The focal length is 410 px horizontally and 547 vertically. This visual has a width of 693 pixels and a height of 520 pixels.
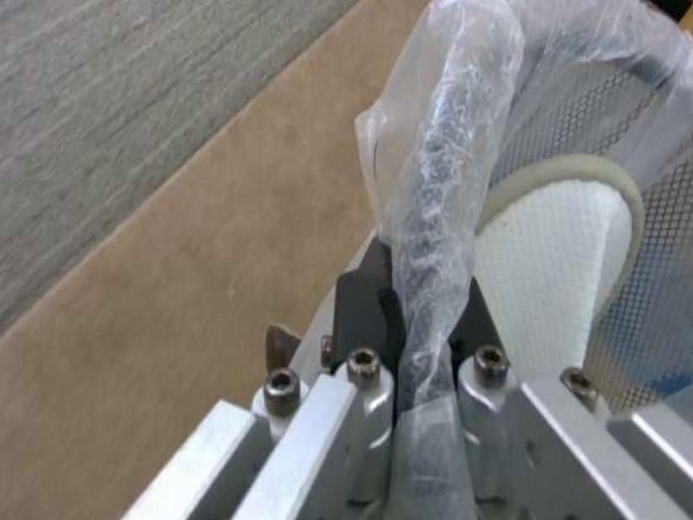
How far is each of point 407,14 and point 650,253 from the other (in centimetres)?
69.9

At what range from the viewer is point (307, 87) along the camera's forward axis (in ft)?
2.171

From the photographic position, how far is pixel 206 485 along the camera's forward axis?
6.7 centimetres

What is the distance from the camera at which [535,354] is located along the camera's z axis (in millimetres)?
174

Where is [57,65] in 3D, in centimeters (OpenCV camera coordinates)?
(-41.0, -20.7, 59.4)

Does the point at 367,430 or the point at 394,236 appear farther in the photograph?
the point at 394,236

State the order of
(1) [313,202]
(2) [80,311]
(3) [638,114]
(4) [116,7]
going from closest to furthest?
(3) [638,114]
(2) [80,311]
(1) [313,202]
(4) [116,7]

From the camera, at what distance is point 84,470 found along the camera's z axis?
392 mm

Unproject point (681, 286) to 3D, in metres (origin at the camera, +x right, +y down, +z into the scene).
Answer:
(0.165, 0.010, 0.192)

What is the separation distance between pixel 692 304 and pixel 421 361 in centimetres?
17.2

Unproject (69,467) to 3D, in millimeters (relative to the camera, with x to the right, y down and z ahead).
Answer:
(-263, 148, 390)

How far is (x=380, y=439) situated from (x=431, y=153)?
0.197 feet

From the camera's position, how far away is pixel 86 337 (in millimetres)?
443

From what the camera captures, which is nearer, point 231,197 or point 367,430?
point 367,430

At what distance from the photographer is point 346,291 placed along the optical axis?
11.9 cm

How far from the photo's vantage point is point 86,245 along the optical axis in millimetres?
489

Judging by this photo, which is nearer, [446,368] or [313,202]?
[446,368]

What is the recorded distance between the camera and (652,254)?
19.6cm

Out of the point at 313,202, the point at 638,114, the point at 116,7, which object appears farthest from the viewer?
the point at 116,7

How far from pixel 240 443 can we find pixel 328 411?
1.7cm

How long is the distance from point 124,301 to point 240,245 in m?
0.137

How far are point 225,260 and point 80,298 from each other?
0.157m

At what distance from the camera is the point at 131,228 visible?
1.655ft
